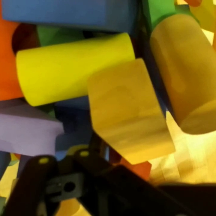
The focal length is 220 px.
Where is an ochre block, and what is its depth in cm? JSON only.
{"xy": [126, 102], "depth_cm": 12.3}
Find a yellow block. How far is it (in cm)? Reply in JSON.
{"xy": [72, 69], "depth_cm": 13.7}
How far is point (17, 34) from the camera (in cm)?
15.7
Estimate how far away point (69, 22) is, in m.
0.134
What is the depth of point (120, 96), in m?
0.126
